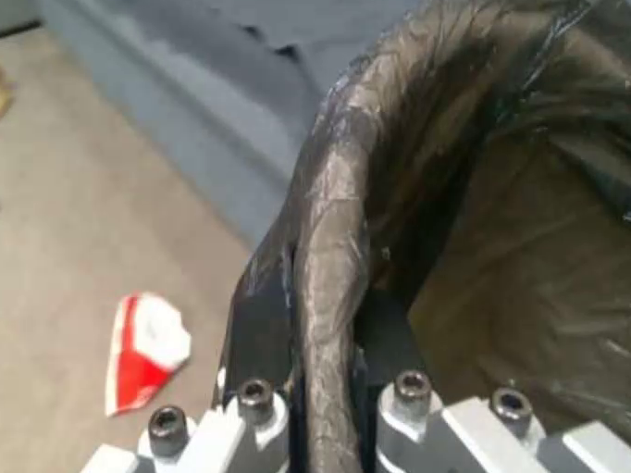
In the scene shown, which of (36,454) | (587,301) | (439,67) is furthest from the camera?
(36,454)

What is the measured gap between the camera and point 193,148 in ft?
2.63

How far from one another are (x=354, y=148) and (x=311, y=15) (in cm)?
56.2

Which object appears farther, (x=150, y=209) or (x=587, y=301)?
(x=150, y=209)

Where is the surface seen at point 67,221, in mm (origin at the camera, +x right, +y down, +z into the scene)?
(-455, -21, 796)

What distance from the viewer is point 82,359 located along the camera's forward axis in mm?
609

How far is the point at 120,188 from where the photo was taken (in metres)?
0.87

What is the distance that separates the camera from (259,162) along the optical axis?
2.108 feet

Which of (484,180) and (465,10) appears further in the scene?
(484,180)

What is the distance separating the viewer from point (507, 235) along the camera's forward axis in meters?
0.21

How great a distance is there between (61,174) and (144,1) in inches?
13.53

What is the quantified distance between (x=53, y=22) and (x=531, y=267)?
1.41 m

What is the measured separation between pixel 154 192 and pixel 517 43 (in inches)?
31.34

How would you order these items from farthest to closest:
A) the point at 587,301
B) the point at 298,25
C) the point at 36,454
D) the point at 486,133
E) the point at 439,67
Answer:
the point at 298,25 > the point at 36,454 > the point at 587,301 > the point at 486,133 > the point at 439,67

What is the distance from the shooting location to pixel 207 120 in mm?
728

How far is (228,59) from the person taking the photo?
601mm

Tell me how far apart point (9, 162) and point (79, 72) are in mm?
335

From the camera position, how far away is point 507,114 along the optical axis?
0.601ft

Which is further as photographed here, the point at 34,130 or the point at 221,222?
the point at 34,130

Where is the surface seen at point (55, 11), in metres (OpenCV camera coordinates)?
(-0.695, -0.453, 1.179)

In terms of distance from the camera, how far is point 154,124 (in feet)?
2.98

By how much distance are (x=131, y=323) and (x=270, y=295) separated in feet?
1.82

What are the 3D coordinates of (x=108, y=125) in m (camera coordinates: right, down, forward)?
(-0.475, -0.191, 1.017)
